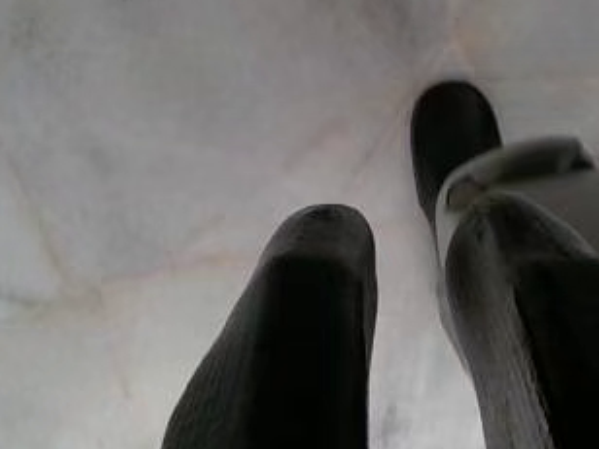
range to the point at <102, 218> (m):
0.68
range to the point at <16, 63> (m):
0.67
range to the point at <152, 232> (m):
0.67
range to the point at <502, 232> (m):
0.08
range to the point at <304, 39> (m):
0.63
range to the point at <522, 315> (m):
0.07
